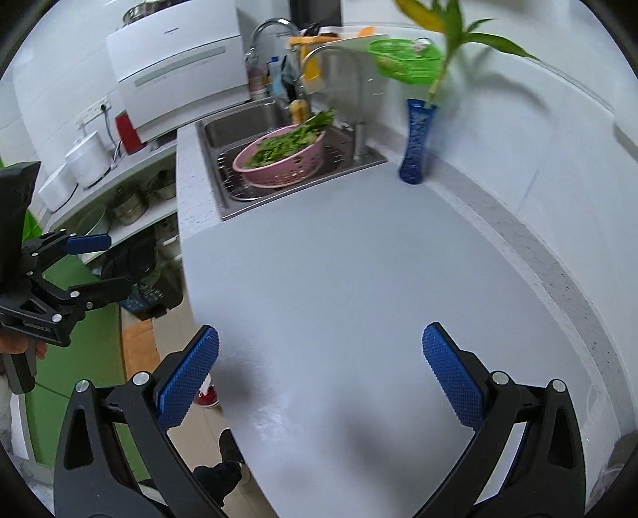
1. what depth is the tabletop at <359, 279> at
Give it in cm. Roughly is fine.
~36 centimetres
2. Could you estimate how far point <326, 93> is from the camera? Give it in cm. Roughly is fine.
~71 centimetres
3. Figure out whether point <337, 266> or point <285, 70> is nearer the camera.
point <337, 266>
